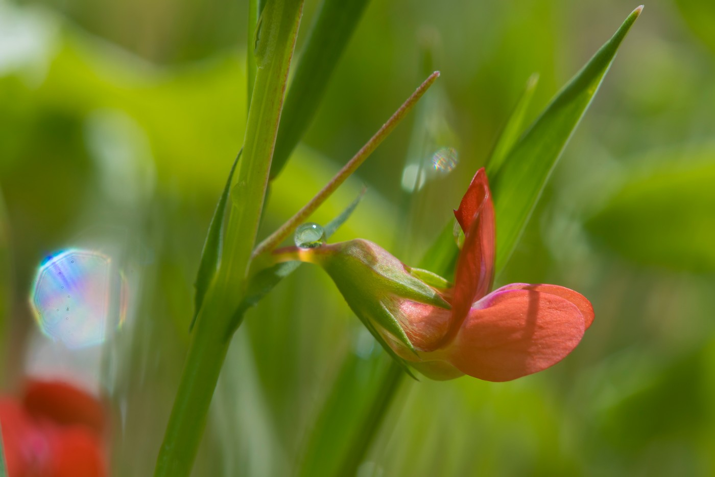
Is the red flower located at 457,309 less than 3 cm out from the lens? Write 1 for yes and 0 for no.
=> 0
Need depth of the narrow grass-like leaf located at 545,146 from the camera. Answer in centimeters.
=> Around 5.2 cm.
From where this photo was taken, how far away is the pink petal located at 473,249? Answer in centimeters.
=> 4.5 cm from the camera.
Say the depth of the green sepal located at 376,284. Answer in centimeters.
=> The green sepal located at 376,284 sits about 4.8 cm away.
